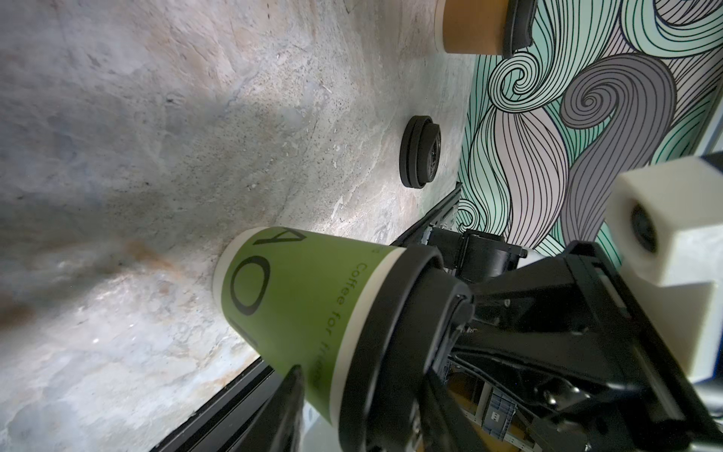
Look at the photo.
gripper tip distance to the green cup at pixel (298, 298) - 3.6 centimeters
